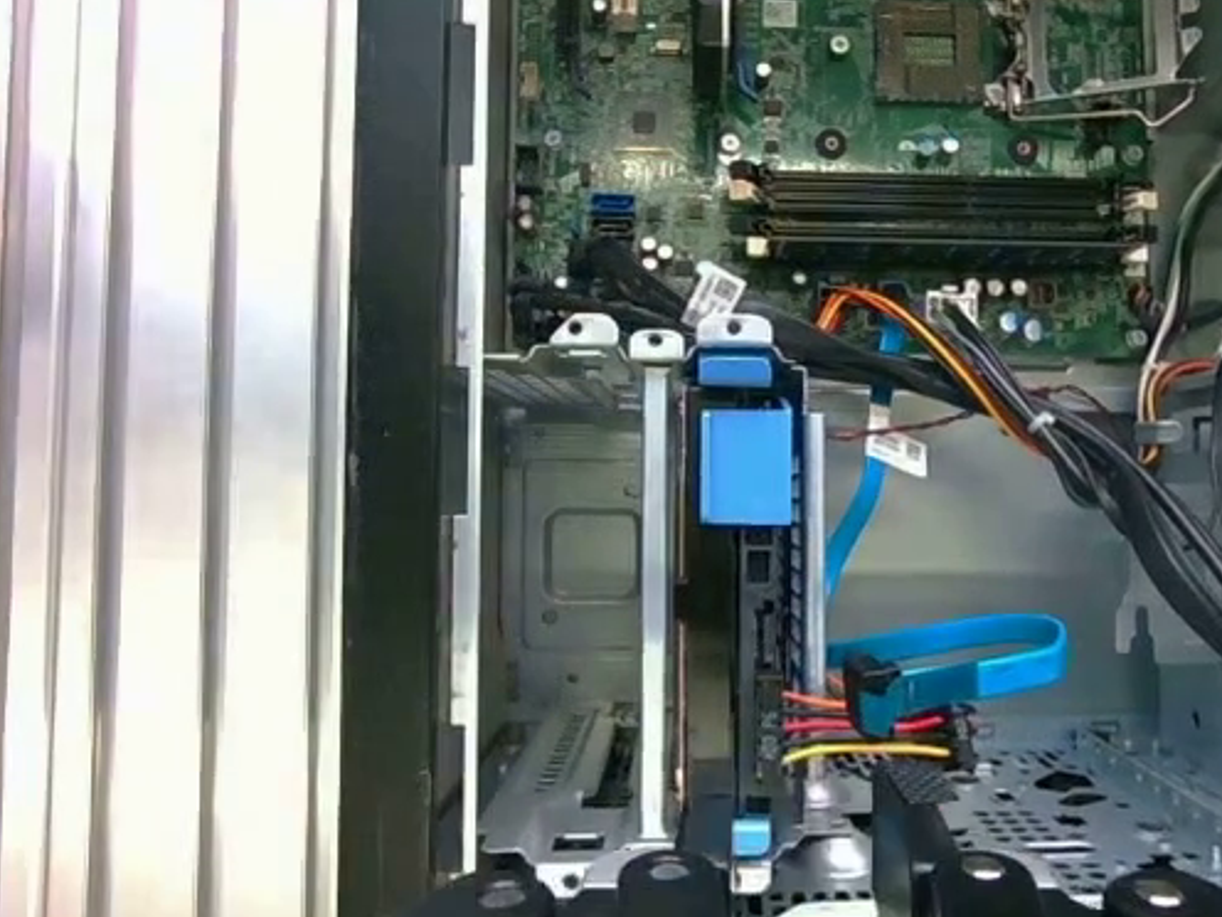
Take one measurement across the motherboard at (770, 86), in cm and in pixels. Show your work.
True size ≈ 23.8 cm
Edges: (518, 82), (1156, 93)
Size in pixels = √((1156 − 518)² + (93 − 82)²) = 638 px
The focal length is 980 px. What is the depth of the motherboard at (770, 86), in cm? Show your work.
Distance = focal length × true size / size in pixels = 980 × 23.8 / 638 = 36.6 cm
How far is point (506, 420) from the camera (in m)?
0.37
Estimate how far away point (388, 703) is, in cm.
20.0
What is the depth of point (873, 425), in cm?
32.2
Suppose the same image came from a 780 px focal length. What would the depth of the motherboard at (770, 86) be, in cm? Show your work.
Distance = focal length × true size / size in pixels = 780 × 23.8 / 638 = 29.1 cm
